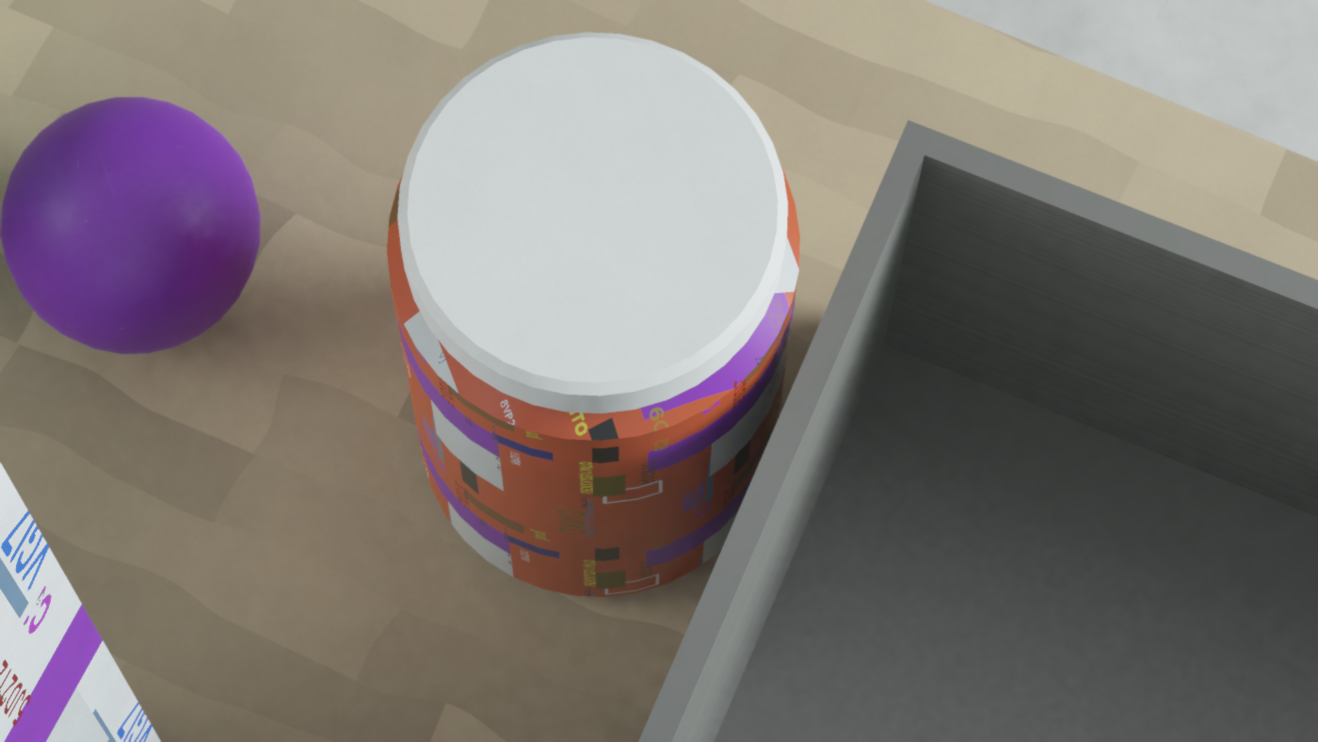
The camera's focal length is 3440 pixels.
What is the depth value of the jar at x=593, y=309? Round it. Somewhere near 67 centimetres.
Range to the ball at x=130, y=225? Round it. 77 centimetres from the camera.
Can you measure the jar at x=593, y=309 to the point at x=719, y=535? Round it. approx 13 centimetres
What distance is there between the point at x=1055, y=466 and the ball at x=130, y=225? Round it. approx 22 centimetres
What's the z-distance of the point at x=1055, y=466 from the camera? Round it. The point at x=1055, y=466 sits about 81 centimetres away.
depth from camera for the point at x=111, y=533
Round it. The depth is 80 centimetres.
